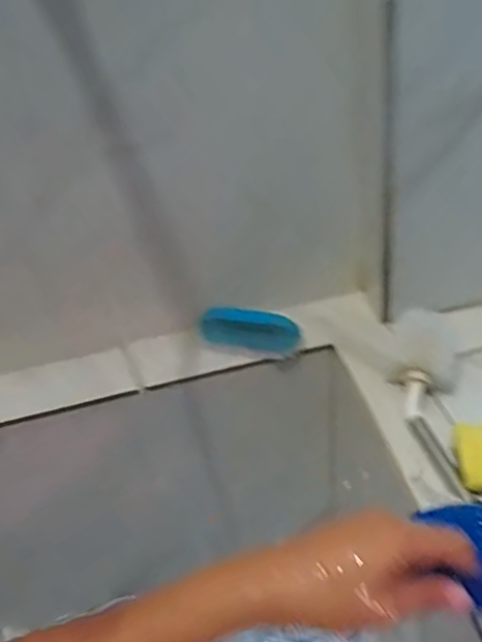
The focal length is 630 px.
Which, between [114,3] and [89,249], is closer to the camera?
[114,3]

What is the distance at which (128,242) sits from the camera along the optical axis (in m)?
0.788

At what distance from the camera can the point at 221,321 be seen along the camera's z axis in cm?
73.8

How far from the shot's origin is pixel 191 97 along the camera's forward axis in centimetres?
71.2

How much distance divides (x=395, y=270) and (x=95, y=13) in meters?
0.387

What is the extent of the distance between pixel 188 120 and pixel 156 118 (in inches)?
1.87

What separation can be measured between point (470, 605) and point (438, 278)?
46.6 centimetres

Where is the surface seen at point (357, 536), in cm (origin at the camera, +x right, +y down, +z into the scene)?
(6.4, 11.8, 33.6)

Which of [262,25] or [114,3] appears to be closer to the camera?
[114,3]

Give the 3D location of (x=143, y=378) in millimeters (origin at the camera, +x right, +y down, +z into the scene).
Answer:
(-111, 68, 732)

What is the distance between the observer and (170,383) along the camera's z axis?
0.738 metres

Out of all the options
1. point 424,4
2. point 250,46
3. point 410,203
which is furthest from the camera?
point 250,46

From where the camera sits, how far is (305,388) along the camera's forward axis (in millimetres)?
787

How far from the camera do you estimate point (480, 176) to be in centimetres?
67.4

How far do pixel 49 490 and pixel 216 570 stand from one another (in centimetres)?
50.5

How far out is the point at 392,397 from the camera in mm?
747

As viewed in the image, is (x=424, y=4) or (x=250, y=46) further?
(x=250, y=46)

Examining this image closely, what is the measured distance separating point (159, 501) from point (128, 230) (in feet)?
1.140

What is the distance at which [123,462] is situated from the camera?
787 millimetres

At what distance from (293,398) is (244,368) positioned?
0.086 meters

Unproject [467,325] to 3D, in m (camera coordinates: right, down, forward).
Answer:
(0.264, 0.005, 0.728)

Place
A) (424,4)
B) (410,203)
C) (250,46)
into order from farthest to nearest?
(250,46), (410,203), (424,4)

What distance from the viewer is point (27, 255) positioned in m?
0.675
